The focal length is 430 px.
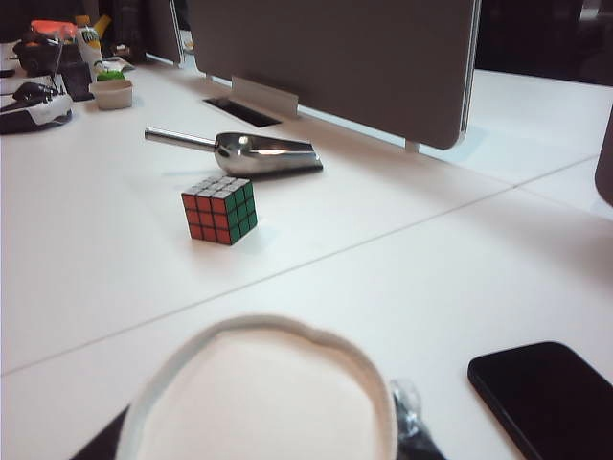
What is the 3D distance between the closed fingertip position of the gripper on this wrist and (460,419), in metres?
0.226

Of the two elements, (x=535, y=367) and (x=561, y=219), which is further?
(x=561, y=219)

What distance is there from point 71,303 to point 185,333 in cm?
12.9

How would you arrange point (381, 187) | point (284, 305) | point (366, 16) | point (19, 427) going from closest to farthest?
point (19, 427) < point (284, 305) < point (381, 187) < point (366, 16)

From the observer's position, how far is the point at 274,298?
1.308 ft

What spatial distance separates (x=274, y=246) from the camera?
0.481m

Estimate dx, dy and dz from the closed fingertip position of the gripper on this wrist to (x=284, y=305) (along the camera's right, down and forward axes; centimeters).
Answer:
(-1.5, 3.1, 29.2)

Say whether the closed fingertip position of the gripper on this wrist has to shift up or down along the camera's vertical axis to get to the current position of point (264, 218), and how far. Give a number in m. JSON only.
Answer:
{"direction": "up", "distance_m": 0.049}

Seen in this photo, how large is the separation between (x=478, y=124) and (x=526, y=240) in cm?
46.2

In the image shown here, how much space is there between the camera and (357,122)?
0.832m

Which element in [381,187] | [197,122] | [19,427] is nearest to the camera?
[19,427]

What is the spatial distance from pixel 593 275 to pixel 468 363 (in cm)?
18.6

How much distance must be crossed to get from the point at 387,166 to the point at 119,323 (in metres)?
0.458

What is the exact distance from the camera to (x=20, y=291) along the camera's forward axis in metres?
0.428

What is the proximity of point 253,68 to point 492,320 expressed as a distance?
956mm

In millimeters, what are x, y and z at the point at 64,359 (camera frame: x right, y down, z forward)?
(-193, 102, 341)

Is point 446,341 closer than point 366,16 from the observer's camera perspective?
Yes

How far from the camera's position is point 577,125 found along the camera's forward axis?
0.825m

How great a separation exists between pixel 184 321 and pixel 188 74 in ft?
4.825

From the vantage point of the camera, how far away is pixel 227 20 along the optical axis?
115.8cm

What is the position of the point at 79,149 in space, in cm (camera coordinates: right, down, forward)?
(-44.7, -15.2, 84.4)

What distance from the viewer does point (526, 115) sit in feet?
2.965

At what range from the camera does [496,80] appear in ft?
4.098

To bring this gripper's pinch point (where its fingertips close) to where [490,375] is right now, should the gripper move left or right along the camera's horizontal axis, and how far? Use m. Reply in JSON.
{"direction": "right", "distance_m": 0.130}

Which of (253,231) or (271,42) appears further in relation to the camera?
(271,42)

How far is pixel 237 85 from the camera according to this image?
119.8cm

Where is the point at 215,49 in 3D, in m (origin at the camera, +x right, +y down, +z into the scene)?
(-0.288, -0.533, 1.300)
